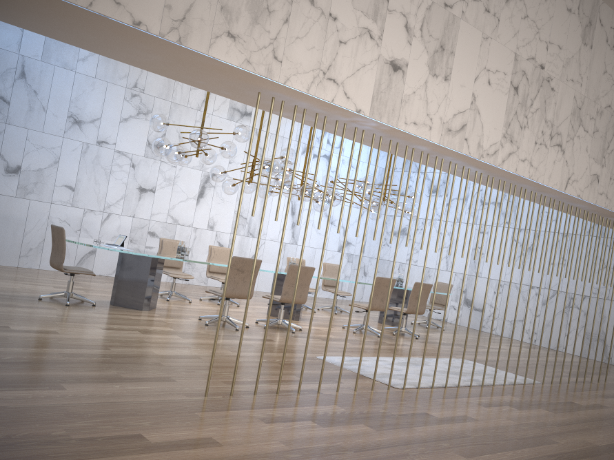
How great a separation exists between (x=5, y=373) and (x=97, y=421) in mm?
1146

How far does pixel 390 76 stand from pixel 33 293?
5.88 meters

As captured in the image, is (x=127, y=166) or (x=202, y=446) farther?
(x=127, y=166)

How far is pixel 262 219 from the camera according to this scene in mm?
5006

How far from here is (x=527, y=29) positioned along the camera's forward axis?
22.0ft

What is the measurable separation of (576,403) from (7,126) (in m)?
9.99

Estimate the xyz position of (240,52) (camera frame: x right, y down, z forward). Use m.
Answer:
(-0.48, -1.28, 4.41)

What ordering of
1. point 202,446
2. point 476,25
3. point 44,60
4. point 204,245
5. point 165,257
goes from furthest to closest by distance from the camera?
point 204,245, point 44,60, point 165,257, point 476,25, point 202,446

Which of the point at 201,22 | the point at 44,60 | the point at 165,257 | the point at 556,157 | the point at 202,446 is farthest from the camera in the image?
the point at 44,60

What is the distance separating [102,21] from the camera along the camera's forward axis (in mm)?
3901

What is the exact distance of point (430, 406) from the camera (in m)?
5.80

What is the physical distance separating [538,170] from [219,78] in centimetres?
412

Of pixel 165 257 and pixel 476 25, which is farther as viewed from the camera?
pixel 165 257

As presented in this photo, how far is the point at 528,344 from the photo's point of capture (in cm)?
1313

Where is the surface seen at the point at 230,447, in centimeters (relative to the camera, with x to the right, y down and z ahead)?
(-47, 135, 378)

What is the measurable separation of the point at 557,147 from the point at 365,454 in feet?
16.0

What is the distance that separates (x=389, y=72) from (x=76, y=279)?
25.1ft

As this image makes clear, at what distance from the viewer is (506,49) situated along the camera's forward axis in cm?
649

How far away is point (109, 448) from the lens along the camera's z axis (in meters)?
3.44

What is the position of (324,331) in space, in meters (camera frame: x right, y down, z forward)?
(0.28, 1.61, 9.69)

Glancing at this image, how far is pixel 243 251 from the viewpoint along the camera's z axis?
14235mm

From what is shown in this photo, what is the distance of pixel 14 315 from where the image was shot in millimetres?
6706

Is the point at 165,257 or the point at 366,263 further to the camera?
the point at 366,263
